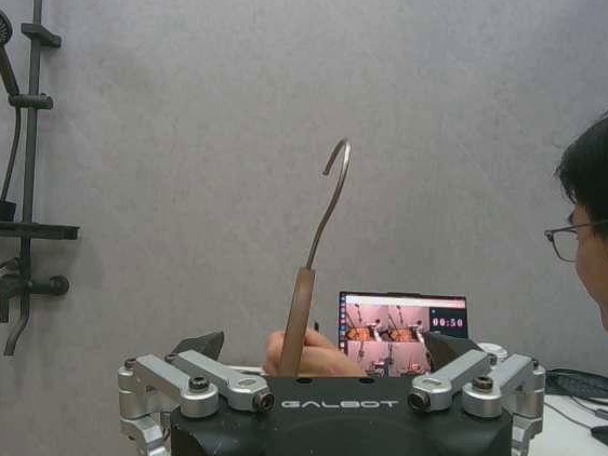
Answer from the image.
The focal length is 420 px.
Checking: how far is the spot at x=3, y=376 from my camera right now? Roughly is fine.
Answer:
around 1.2 m
How far back from the lens is the spot at x=340, y=276? Roughly is fine.
Answer:
around 1.3 m
Less than 2 m from the camera: is that where the spot at x=240, y=276 is?
Answer:
yes
